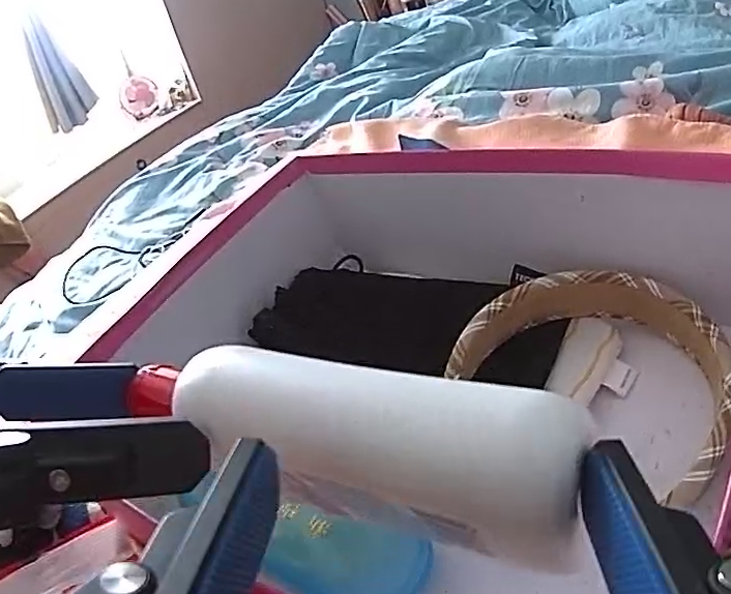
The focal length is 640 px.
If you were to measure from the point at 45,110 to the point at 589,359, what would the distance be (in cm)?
248.5

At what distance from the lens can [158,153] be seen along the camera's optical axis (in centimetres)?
235.6

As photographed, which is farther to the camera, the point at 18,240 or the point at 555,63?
the point at 18,240

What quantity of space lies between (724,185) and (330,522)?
227 millimetres

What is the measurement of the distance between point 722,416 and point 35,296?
1086mm

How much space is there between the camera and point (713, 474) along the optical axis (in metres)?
0.221

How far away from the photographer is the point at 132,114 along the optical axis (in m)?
2.439

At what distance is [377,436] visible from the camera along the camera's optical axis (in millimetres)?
129

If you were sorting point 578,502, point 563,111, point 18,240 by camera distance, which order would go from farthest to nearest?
point 18,240, point 563,111, point 578,502

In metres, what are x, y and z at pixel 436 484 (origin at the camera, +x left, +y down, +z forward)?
(-0.013, 0.036, 0.118)

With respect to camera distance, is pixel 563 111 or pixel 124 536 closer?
pixel 124 536

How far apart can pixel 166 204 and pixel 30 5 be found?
1603mm

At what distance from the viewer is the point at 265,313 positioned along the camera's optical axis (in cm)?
37.5

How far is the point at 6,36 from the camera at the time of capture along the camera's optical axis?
201.7 cm

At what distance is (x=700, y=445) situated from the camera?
25.6 cm

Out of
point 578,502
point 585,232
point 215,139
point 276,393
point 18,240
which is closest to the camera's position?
point 578,502

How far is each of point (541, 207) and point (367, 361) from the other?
0.123 meters

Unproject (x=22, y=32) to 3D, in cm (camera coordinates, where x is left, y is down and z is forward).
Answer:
(134.0, -99.8, 204.2)

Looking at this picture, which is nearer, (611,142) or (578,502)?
(578,502)

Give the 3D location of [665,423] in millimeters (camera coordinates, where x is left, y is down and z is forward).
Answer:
(-140, 60, 273)

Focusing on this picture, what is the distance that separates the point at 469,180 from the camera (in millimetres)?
340

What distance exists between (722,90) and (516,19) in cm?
87.1

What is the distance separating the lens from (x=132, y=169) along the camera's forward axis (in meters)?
2.289
